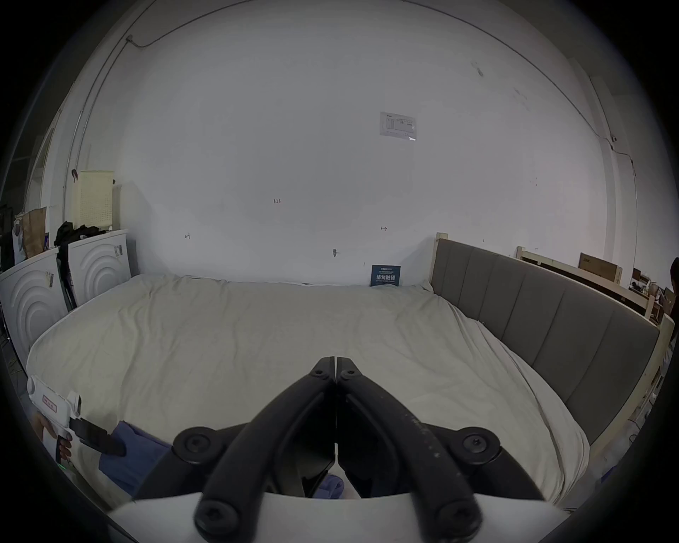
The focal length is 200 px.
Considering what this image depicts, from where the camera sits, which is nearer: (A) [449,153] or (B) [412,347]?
(B) [412,347]

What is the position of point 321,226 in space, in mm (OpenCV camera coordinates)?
(-103, -257, 1096)

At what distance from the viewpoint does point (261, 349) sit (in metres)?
0.525

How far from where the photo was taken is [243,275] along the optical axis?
1.145 meters

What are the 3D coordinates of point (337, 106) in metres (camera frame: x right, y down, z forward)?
(-0.013, -0.956, 0.906)

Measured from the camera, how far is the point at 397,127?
0.951 meters

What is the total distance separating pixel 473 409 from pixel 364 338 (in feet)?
1.262

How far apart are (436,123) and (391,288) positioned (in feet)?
3.577

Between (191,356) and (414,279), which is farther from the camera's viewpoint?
(414,279)

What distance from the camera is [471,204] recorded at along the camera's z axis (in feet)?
3.558

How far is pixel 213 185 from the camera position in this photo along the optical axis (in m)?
0.994

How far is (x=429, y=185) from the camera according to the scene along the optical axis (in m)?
1.053

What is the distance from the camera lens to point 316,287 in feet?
3.484

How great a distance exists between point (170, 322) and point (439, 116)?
5.793 ft

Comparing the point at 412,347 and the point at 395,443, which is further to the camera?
the point at 412,347

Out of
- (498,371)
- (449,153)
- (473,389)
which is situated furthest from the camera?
(449,153)

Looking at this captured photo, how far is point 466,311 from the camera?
2.359 ft

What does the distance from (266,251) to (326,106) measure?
93.2 centimetres

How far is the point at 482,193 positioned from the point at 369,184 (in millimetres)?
802

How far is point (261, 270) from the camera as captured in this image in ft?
3.751

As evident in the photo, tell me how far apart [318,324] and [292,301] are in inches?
8.84

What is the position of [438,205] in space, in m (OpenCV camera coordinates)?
(0.601, -0.403, 1.086)

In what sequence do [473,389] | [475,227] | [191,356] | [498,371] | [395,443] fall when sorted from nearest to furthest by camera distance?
[395,443] < [473,389] < [498,371] < [191,356] < [475,227]
